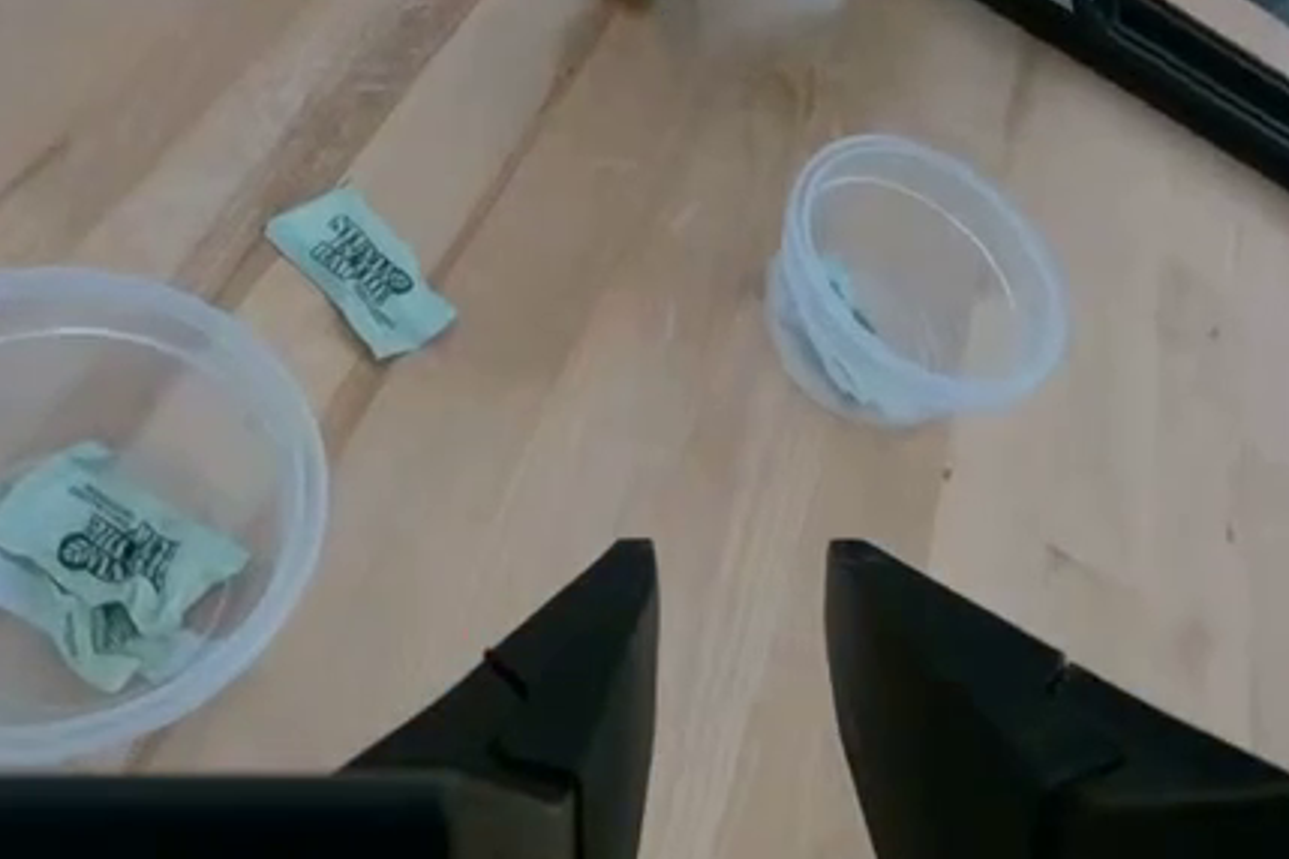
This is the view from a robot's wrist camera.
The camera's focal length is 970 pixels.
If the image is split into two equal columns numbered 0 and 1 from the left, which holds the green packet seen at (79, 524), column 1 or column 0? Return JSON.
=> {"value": "column 0"}
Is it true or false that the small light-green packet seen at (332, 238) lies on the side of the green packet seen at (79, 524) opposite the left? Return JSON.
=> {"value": "true"}
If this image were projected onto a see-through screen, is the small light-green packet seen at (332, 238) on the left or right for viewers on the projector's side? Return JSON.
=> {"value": "left"}
